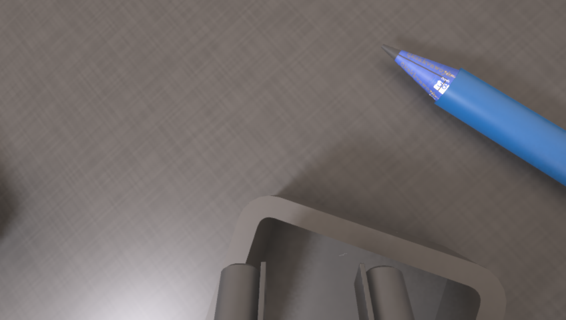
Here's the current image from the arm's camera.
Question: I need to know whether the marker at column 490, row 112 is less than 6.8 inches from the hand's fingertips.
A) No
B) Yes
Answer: B) Yes

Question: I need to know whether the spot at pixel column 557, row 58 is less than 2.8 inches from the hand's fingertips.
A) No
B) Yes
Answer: A) No

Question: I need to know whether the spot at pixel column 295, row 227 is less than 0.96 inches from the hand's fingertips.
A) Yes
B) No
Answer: B) No

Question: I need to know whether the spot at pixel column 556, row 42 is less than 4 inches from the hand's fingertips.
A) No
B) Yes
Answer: A) No

